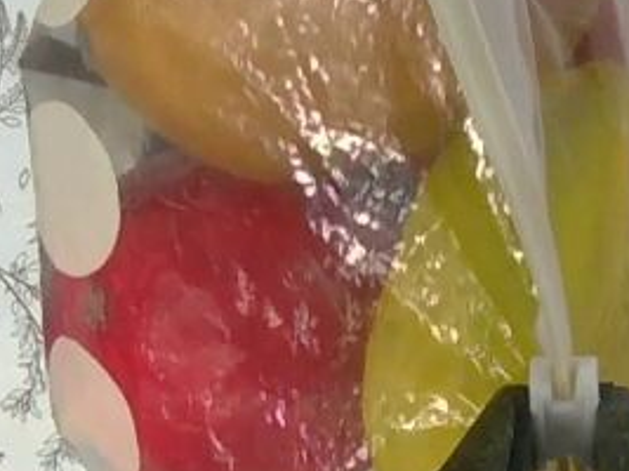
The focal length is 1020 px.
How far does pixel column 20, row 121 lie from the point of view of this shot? 34.0 cm
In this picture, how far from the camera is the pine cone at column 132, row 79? There isn't a pine cone in this view.
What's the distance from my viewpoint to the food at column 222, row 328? 16.8 cm
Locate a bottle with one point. I don't see any bottle in this image.
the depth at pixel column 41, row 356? 34.0 cm
